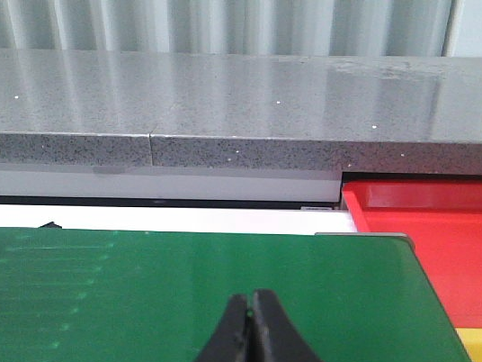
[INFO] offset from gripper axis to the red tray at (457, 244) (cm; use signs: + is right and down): (22.0, 13.6)
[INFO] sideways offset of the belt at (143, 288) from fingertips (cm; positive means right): -7.4
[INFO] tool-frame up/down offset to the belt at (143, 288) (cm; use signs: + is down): 8.6
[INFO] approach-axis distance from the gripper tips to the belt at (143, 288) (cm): 16.1
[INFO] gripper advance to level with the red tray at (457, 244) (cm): 33.8
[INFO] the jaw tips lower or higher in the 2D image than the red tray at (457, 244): lower
